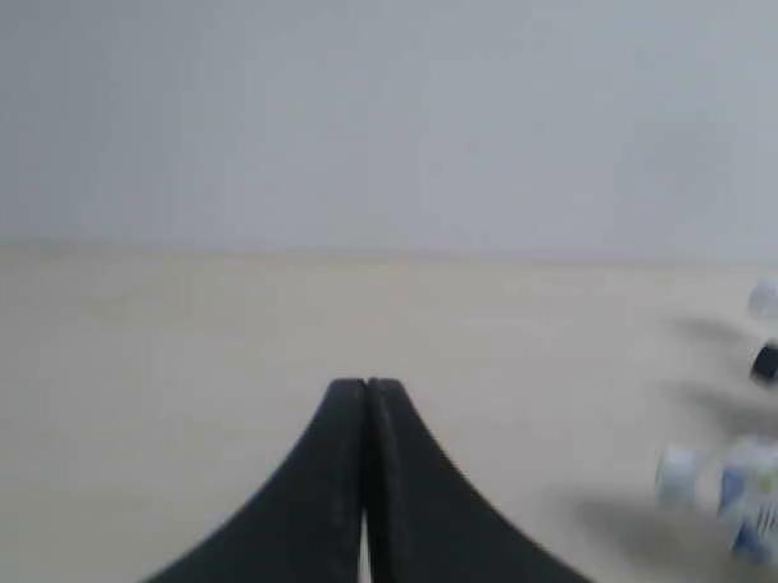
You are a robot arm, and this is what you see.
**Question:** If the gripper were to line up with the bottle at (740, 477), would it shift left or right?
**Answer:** right

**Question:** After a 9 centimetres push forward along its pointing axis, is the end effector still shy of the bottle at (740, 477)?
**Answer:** yes

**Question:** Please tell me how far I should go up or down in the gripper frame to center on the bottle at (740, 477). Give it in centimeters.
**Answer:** down 17.4 centimetres

